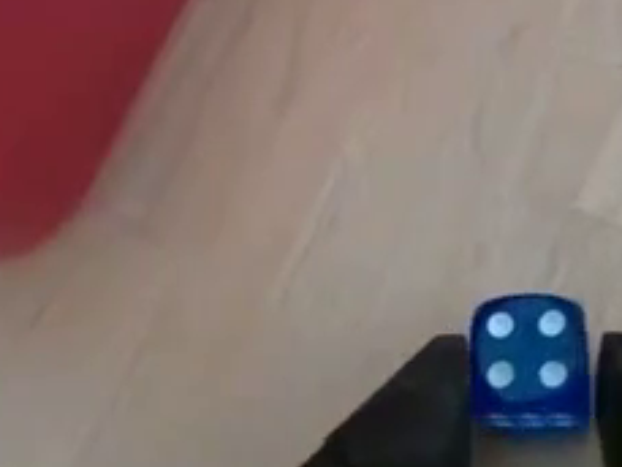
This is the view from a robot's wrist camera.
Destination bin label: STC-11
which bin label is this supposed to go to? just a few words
Bin STC-11

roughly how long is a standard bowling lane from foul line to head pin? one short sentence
It's about 18.3 metres, or 60 feet.

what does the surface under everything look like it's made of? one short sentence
It looks like light-coloured wood.

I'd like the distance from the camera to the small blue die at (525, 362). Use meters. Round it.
about 0.10 m

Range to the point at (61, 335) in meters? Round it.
about 0.14 m

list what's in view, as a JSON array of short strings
["blue die with white pips", "red object", "black gripper fingers", "light wood-look surface"]

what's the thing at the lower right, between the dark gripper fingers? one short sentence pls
It's a blue die with white pips.

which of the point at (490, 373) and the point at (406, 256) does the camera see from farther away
the point at (406, 256)

